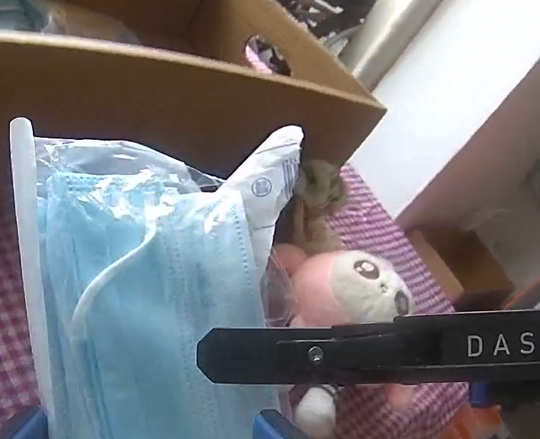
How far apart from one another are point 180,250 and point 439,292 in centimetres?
45.2

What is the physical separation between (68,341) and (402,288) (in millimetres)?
247

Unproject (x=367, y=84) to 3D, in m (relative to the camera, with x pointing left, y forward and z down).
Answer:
(-0.255, 1.316, -0.340)

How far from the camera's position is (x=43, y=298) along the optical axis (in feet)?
0.494

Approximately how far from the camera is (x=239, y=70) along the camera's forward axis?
32.3cm

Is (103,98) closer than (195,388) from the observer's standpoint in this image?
No

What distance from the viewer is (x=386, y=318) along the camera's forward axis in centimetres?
32.5

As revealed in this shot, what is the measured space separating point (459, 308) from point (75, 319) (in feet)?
3.989

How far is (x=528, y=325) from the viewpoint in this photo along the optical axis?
0.431 ft

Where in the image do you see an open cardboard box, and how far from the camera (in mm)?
(123, 109), 287 mm

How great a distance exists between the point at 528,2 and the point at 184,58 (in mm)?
1030

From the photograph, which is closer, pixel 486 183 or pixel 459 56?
pixel 459 56

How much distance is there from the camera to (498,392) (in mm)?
162

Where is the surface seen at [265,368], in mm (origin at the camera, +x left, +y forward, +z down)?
(1, 156, 44)

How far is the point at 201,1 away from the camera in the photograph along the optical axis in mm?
594

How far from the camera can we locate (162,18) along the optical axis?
0.578m

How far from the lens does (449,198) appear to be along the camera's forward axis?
1.314 meters

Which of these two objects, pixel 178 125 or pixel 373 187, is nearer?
pixel 178 125
